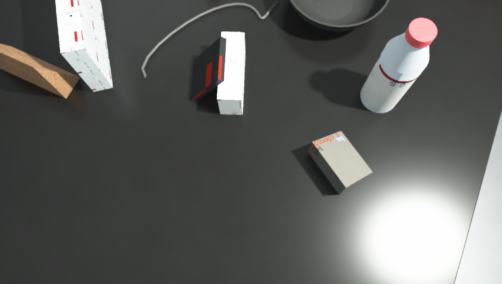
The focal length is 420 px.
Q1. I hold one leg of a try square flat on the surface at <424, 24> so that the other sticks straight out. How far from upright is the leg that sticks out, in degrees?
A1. 0 deg

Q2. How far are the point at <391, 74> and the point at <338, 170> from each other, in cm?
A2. 14 centimeters

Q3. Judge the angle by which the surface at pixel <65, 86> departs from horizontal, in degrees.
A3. 90 deg

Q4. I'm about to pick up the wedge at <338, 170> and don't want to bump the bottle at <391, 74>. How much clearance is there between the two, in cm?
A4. 5 centimeters

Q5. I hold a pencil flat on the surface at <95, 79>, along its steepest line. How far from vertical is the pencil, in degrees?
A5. 0 deg

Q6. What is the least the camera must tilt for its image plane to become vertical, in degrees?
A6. 72 deg

